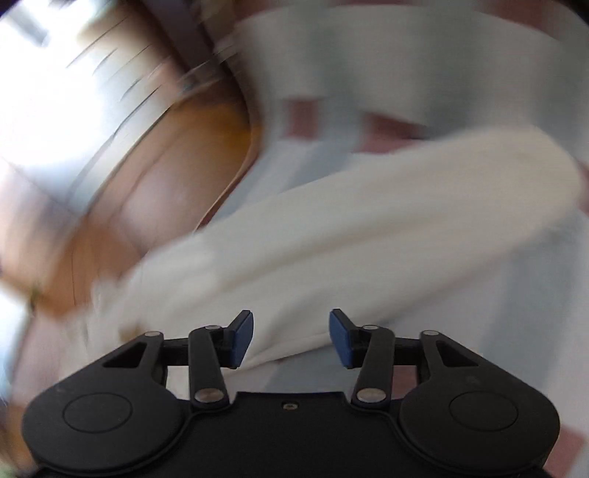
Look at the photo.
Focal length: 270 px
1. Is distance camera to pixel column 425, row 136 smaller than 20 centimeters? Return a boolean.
false
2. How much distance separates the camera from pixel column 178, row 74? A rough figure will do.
About 82 centimeters from the camera.
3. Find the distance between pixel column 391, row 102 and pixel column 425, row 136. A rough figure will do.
~6 centimeters
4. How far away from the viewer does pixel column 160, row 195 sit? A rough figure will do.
About 58 centimeters from the camera.
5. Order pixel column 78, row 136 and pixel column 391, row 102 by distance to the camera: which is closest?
Pixel column 391, row 102 is in front.
